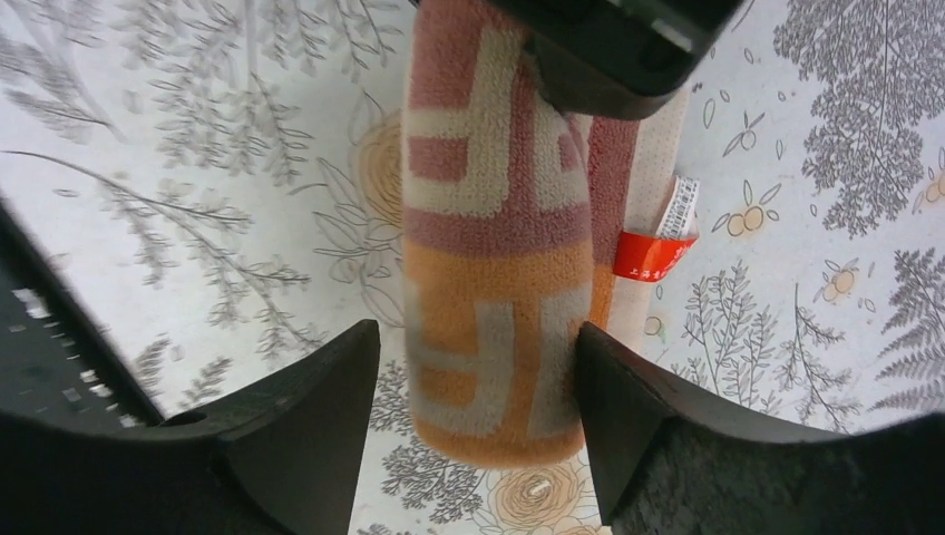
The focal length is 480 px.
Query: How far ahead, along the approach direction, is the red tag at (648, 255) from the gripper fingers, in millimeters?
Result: 25 mm in the pointing direction.
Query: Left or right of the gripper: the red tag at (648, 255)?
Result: It's right for the red tag at (648, 255).
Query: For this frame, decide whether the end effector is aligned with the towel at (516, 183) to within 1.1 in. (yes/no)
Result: no
